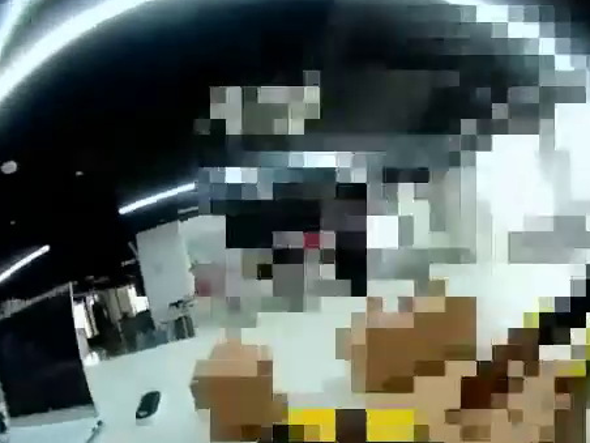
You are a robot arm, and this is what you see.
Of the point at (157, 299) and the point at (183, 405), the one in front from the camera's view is the point at (183, 405).
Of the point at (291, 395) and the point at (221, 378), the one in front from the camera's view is the point at (221, 378).
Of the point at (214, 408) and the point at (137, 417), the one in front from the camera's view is the point at (214, 408).
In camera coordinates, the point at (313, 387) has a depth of 34 cm.
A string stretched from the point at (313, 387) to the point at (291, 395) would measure 3 cm.
